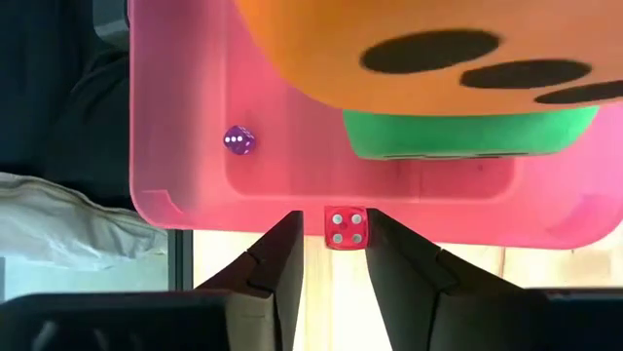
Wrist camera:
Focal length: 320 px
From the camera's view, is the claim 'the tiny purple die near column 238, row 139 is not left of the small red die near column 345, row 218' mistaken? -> yes
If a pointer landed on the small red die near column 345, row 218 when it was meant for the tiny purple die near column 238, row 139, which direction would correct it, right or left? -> left
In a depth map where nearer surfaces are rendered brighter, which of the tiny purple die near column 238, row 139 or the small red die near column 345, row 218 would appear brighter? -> the small red die
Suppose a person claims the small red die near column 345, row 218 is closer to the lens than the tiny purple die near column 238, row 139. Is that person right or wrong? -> right
